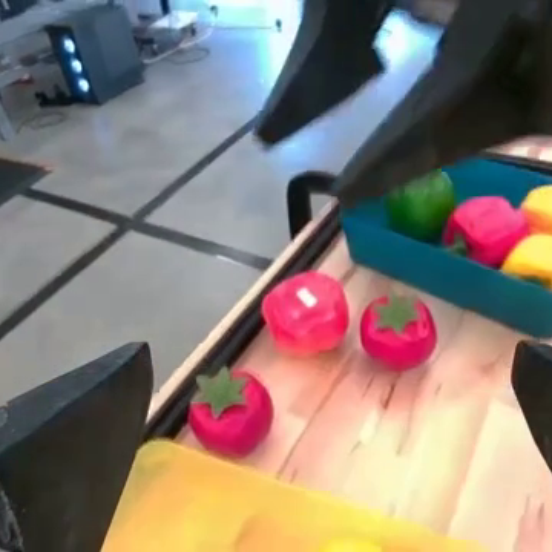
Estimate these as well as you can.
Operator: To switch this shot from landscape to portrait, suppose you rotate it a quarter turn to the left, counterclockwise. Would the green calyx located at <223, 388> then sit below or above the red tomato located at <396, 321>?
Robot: below
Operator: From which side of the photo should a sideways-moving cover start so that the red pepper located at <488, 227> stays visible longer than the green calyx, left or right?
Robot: left
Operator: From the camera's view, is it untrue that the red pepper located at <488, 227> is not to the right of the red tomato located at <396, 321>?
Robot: yes
